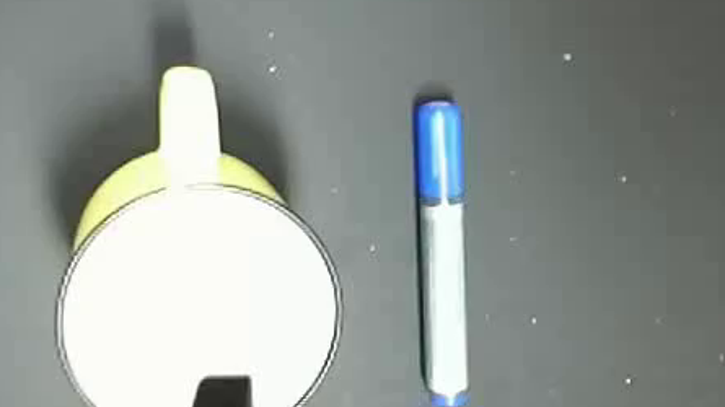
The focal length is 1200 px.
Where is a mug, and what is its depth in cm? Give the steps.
Location: (197, 297)
Edge pixels: (59, 355), (286, 205)
Span in the image = sqrt((286 - 59)**2 + (355 - 205)**2) = 272 px
Physical span ~ 9.1 cm
Depth = focal length * physical span / span in the image = 1200 * 9.1 / 272 = 40.1 cm
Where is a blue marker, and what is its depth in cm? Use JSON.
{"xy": [437, 131], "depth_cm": 47.7}
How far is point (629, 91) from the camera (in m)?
0.50
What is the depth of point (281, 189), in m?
0.48
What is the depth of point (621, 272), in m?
0.52
